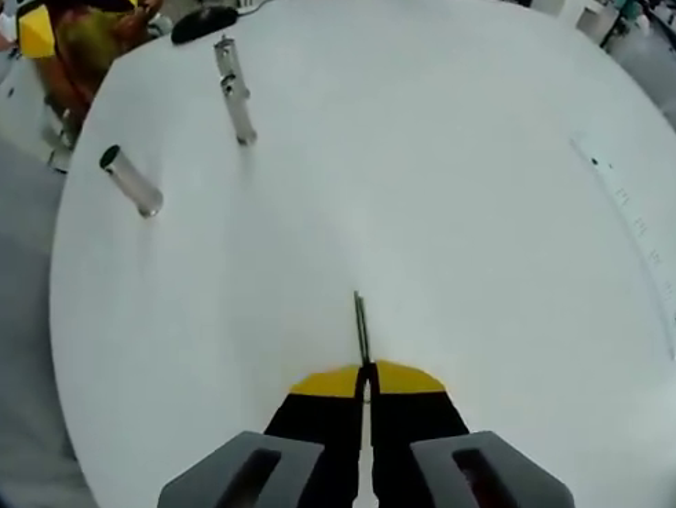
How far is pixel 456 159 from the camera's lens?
0.22 metres

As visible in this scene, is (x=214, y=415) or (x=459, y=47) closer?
(x=214, y=415)

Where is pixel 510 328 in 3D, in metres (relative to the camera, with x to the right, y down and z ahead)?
(0.115, 0.052, 0.168)

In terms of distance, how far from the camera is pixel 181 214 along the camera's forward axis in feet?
0.66

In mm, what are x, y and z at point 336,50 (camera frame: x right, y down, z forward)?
(-6, -236, 280)

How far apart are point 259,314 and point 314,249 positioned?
0.06 meters

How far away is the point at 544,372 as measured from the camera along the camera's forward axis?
0.508 feet

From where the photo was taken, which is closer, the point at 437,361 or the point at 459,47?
the point at 437,361

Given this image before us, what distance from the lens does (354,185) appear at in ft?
0.68

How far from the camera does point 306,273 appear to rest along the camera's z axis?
185 mm

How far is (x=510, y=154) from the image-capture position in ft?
0.73

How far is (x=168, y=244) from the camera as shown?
0.630ft

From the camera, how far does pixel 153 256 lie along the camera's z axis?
0.618 ft

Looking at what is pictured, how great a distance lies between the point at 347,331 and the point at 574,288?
0.18 m

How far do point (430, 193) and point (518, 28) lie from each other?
0.50 metres

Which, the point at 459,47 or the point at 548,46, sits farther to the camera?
the point at 548,46

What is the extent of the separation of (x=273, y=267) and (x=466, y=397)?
148mm

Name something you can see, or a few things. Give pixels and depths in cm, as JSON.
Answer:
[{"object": "cotter pin", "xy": [360, 326], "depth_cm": 17.1}, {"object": "bare pin", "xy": [131, 179], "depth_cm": 15.7}]
